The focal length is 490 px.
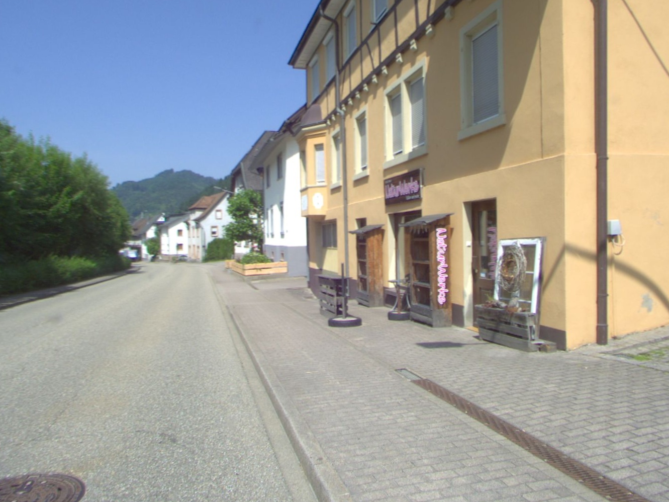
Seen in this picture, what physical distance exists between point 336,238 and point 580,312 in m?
11.6

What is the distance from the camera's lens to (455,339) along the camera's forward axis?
312 inches

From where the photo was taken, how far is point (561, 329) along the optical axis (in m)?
6.37

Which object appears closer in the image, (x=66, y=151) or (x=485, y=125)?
(x=485, y=125)

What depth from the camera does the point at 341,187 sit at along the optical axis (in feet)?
51.3

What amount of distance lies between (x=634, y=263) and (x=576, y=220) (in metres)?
1.00

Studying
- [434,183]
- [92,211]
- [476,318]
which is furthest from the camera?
[92,211]

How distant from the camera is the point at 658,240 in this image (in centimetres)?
659

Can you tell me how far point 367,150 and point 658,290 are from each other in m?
7.97

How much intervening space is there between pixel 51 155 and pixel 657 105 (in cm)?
3683

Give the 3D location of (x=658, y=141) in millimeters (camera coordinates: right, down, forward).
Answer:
(4133, -1346, 6600)

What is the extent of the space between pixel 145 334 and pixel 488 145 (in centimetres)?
707

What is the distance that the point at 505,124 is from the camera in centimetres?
738

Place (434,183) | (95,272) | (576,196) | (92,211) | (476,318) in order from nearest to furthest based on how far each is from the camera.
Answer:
(576,196)
(476,318)
(434,183)
(95,272)
(92,211)

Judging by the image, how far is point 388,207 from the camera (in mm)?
11790

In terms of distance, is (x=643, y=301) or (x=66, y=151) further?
(x=66, y=151)

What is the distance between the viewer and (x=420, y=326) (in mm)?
9197

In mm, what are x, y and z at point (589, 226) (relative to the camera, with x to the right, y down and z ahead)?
(3114, -297, 6284)

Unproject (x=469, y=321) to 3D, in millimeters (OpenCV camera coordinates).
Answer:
(2285, 1147, 8579)

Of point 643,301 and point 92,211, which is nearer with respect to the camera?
point 643,301

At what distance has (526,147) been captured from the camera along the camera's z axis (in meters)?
7.00

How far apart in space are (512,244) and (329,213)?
10.3 metres

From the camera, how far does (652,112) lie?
21.6ft
